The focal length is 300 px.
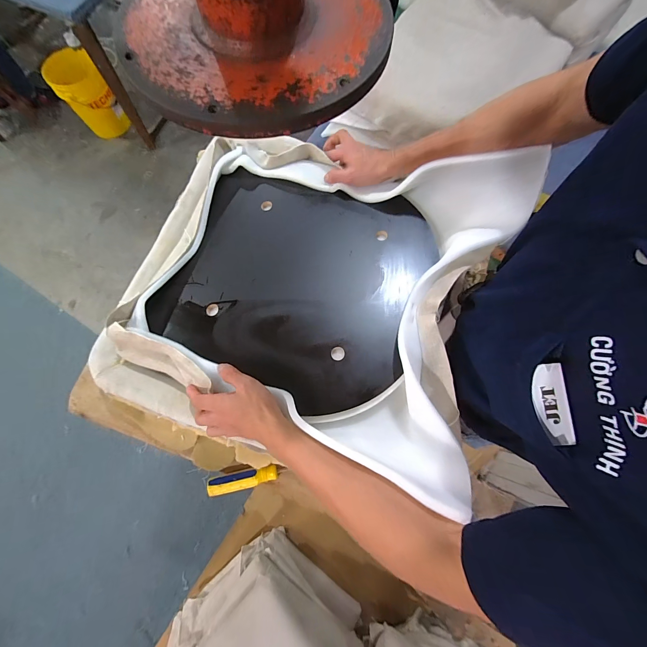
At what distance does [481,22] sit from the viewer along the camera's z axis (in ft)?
2.740

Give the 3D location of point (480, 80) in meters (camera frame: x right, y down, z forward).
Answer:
(0.419, -0.649, 0.796)

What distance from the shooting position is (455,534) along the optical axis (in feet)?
0.875

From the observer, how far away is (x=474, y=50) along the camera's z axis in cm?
80.9

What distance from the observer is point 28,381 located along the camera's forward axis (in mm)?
1871

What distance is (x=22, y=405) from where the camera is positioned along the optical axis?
180.1 cm

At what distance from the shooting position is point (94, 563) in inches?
54.06

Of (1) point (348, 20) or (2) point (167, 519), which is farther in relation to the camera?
(2) point (167, 519)

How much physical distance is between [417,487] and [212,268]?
442 mm

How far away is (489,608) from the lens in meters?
0.223

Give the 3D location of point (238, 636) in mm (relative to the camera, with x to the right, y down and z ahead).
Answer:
(-233, 863, 820)

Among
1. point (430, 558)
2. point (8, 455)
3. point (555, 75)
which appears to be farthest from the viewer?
point (8, 455)

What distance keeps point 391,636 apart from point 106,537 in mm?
1280

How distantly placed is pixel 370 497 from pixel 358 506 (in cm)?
1.5

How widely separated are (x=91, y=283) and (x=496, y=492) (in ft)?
7.447

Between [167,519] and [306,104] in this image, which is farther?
[167,519]

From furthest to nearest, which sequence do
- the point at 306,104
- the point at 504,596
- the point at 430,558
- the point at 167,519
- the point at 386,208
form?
the point at 167,519, the point at 386,208, the point at 430,558, the point at 504,596, the point at 306,104

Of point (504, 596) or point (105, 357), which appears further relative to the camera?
point (105, 357)

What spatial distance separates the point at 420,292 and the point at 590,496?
30.6 centimetres

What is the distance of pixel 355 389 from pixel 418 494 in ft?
0.516

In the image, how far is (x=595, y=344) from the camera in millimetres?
191

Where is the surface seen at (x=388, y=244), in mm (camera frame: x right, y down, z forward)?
(111, -135, 508)

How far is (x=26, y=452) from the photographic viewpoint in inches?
65.24
